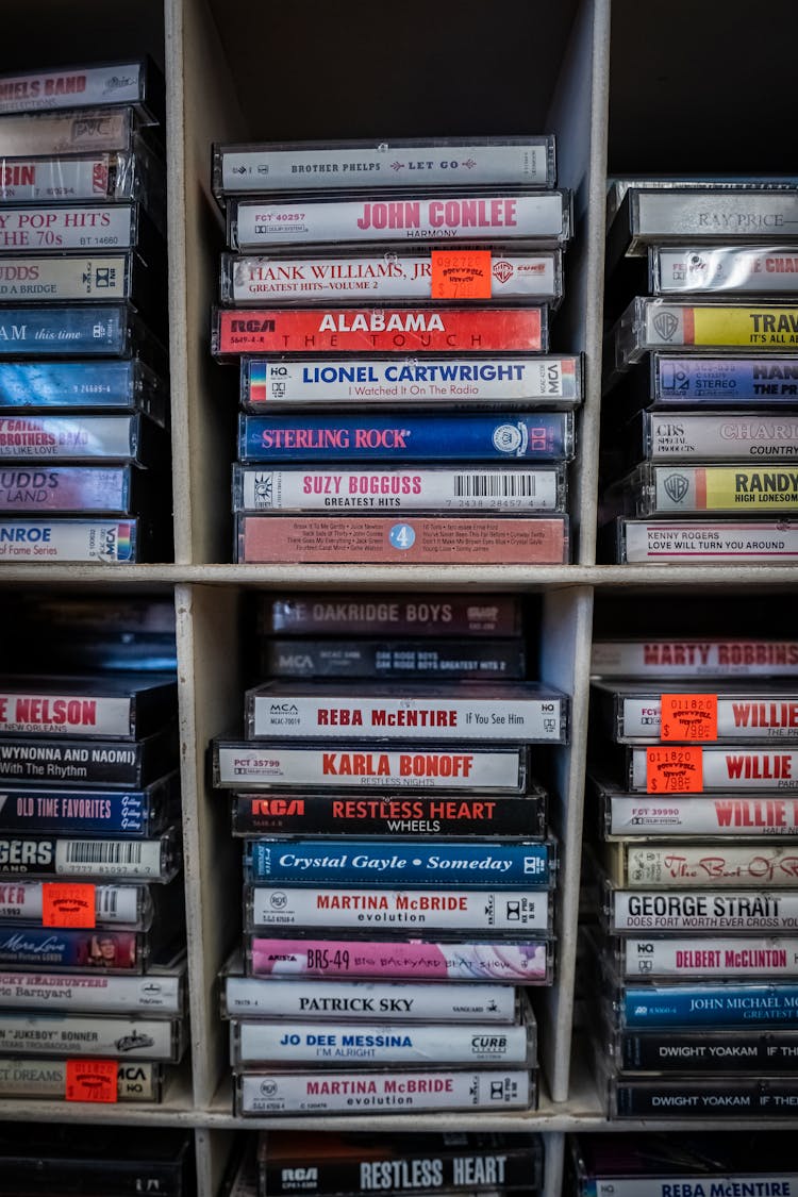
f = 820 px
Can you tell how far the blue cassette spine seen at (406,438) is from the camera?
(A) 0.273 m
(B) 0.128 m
(A) 0.273 m
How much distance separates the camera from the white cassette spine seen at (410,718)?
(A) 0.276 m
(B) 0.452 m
(A) 0.276 m
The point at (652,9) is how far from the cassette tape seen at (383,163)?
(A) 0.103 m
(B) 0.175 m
(A) 0.103 m
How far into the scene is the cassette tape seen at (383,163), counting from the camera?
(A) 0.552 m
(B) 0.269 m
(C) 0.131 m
(B) 0.269 m
